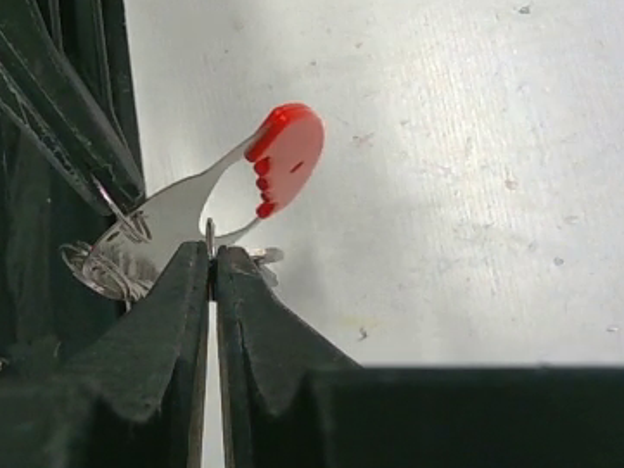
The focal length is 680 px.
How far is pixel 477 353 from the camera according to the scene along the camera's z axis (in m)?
0.349

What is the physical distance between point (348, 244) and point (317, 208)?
25 millimetres

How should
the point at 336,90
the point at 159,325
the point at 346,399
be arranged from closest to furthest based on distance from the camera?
the point at 346,399
the point at 159,325
the point at 336,90

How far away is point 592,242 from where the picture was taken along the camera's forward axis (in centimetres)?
34.8

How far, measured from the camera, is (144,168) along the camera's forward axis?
383 millimetres

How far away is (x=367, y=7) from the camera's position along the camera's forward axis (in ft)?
1.234

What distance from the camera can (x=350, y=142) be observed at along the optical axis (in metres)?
0.369

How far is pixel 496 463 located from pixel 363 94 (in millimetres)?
349

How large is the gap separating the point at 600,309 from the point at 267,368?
0.300 meters

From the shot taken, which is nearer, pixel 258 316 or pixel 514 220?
pixel 258 316

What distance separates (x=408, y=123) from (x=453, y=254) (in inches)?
2.84

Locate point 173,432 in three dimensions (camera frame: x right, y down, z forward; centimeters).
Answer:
(-1.4, 2.0, 7.0)

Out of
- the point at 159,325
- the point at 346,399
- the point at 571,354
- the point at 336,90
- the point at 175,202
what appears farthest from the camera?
the point at 336,90

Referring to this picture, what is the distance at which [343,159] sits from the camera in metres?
0.369

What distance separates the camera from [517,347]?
0.347 m

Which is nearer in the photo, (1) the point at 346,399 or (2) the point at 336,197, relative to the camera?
(1) the point at 346,399

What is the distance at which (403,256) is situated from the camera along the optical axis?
35.9 centimetres

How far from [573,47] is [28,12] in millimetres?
298

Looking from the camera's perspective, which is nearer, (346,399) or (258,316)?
(346,399)

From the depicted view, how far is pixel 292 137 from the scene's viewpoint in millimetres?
189

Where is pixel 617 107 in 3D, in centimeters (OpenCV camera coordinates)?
(15.1, -6.3, 35.4)

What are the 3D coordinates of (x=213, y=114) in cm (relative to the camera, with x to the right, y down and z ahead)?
(-5.6, -6.8, 38.1)

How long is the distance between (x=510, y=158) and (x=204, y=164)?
6.36 inches
